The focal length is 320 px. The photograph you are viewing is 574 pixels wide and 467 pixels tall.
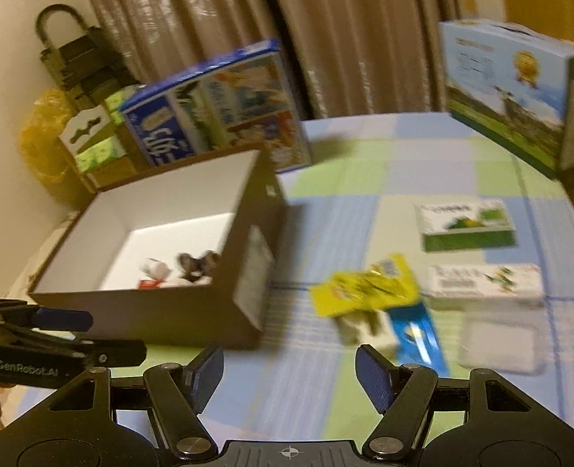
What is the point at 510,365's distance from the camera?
24.0cm

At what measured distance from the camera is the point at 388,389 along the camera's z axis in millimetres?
87

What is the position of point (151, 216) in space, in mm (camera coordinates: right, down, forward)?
(-252, -36, 578)

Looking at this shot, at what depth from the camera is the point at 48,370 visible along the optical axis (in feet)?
0.40

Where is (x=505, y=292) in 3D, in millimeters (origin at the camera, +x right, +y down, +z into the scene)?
(220, 54, 273)

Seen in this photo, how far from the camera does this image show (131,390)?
0.08m

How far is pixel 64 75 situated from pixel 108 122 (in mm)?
499

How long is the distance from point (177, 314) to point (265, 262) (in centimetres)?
12.6

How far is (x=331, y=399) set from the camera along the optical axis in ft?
0.91

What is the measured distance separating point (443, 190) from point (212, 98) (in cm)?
38.1

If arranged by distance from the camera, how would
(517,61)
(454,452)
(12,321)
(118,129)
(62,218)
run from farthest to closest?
1. (62,218)
2. (118,129)
3. (517,61)
4. (12,321)
5. (454,452)

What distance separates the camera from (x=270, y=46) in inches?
17.46

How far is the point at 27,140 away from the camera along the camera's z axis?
1.23 meters

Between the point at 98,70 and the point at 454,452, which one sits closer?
the point at 454,452

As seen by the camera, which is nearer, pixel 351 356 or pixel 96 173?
pixel 351 356

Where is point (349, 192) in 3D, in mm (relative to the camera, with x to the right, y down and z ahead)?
(96, -63, 498)

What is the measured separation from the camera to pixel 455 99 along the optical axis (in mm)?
548

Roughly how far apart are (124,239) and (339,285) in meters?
0.47

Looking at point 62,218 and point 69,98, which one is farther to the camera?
point 62,218

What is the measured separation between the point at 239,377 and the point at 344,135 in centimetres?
50.5

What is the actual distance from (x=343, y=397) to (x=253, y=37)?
1.62 meters

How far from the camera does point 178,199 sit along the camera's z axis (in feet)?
1.76

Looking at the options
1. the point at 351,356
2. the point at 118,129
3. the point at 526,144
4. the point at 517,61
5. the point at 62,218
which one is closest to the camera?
the point at 351,356
